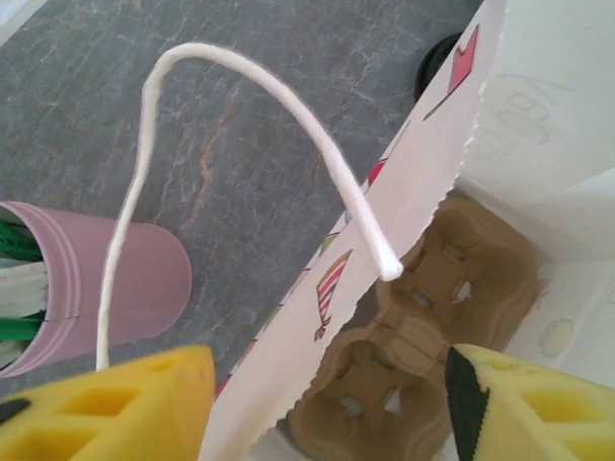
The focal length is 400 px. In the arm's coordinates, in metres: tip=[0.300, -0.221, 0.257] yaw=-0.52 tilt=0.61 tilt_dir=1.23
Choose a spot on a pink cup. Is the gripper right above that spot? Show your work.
Pink cup: at (152, 293)
Where the gripper would land: (363, 306)
Error right in the image ~ -0.159 m
Error up in the image ~ 0.012 m
Image right, in the arm's axes = (cos(yaw), sin(yaw)) = (cos(-0.52), sin(-0.52)) = (0.868, -0.497)
Image up, in the arm's axes = (-sin(yaw), cos(yaw)) = (0.497, 0.868)
Move = error right * image right + error up * image up = -0.159 * (0.868, -0.497) + 0.012 * (0.497, 0.868) = (-0.132, 0.089) m
New position = tip + move = (0.300, -0.221) + (-0.132, 0.089) = (0.168, -0.132) m
Distance to move = sqrt((-0.132)**2 + 0.089**2) = 0.159 m
Lined up (within 0.02 m)? 0.159 >= 0.02, so no
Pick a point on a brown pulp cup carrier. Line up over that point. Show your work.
Brown pulp cup carrier: at (467, 289)
Where the gripper would land: (363, 306)
Error right in the image ~ 0.081 m
Error up in the image ~ 0.011 m
Image right, in the arm's axes = (cos(yaw), sin(yaw)) = (cos(-0.52), sin(-0.52)) = (0.868, -0.497)
Image up, in the arm's axes = (-sin(yaw), cos(yaw)) = (0.497, 0.868)
Move = error right * image right + error up * image up = 0.081 * (0.868, -0.497) + 0.011 * (0.497, 0.868) = (0.076, -0.031) m
New position = tip + move = (0.300, -0.221) + (0.076, -0.031) = (0.376, -0.252) m
Distance to move = sqrt(0.076**2 + (-0.031)**2) = 0.082 m
Lined up before the move (within 0.02 m)? 0.082 >= 0.02, so no
